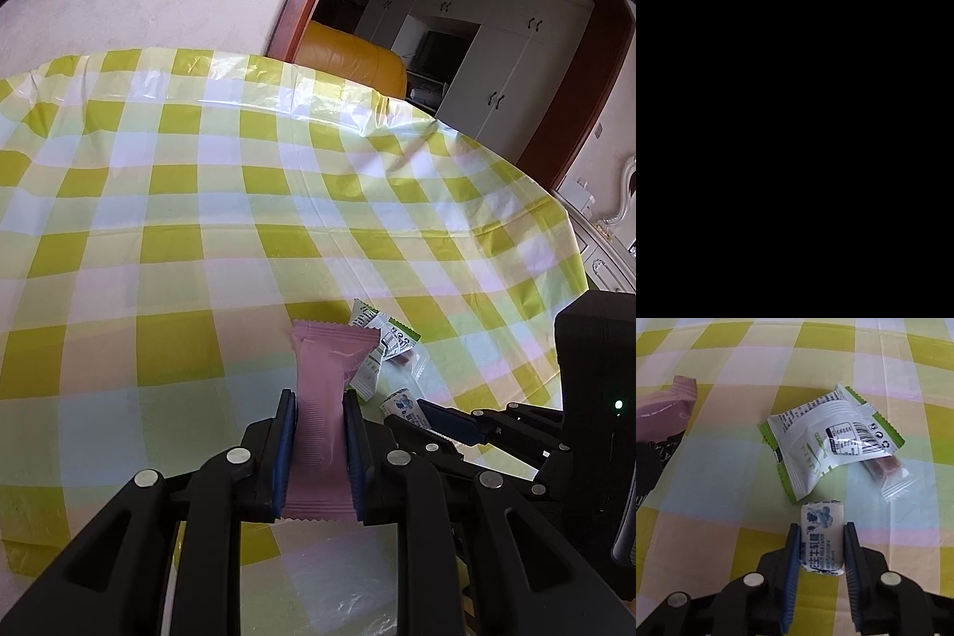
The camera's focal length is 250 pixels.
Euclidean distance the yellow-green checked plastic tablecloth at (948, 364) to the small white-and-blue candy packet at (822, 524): 20.3 cm.
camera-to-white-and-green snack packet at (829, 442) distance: 12.4 cm.
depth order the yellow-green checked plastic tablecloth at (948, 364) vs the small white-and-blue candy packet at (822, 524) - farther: The yellow-green checked plastic tablecloth.
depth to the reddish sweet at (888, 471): 13.3 cm.
